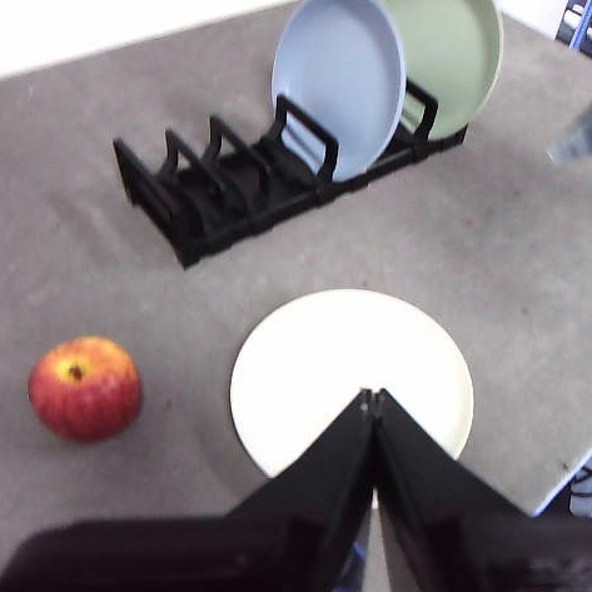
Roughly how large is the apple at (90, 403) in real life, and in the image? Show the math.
Actual span ≈ 7.7 cm
Endpoints: (66, 342), (104, 438)
Span in the image = sqrt((104 - 66)^2 + (438 - 342)^2) = 103 px
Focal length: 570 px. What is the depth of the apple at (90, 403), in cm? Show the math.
Distance from the camera = focal length * actual span / span in the image = 570 * 7.7 / 103 = 42.6 cm
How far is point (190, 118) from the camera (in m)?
0.708
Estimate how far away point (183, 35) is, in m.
0.828
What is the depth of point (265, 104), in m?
0.747
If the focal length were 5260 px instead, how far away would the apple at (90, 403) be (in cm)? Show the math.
Distance from the camera = focal length * actual span / span in the image = 5260 * 7.7 / 103 = 393.2 cm
